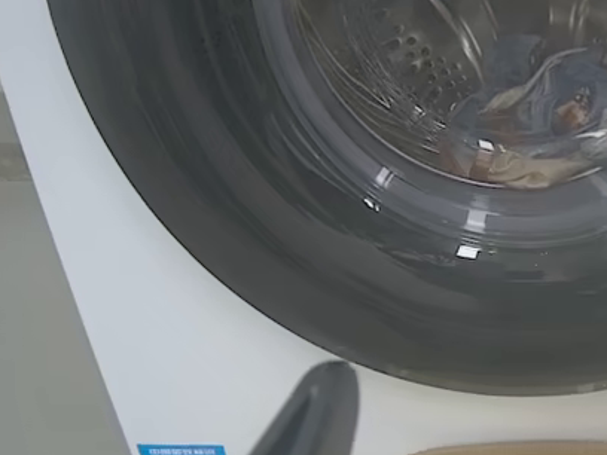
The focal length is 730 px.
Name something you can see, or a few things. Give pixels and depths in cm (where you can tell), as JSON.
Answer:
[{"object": "light blue clothes", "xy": [552, 116]}, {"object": "white washing machine", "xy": [165, 324], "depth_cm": 53.1}]

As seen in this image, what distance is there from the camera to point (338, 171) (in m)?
0.45

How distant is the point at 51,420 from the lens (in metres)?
0.83

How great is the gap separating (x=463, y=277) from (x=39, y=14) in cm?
27.1

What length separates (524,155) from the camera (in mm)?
491

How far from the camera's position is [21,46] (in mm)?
449

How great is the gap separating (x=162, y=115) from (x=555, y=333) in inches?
10.07

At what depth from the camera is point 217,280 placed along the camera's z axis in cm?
46.7

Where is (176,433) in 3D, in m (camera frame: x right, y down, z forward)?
(-0.090, 0.154, 0.583)

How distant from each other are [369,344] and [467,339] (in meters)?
0.06

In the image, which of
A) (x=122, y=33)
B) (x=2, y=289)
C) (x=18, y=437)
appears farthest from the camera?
(x=2, y=289)

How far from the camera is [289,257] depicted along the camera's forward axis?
0.45 metres

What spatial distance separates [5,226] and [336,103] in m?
0.89

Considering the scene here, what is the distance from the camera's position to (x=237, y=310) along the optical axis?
513 millimetres

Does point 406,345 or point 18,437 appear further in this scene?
point 18,437

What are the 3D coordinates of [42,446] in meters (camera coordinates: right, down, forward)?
(-0.246, 0.217, 0.803)

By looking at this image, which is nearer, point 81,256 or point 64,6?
point 64,6

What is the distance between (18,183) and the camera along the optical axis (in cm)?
134.1
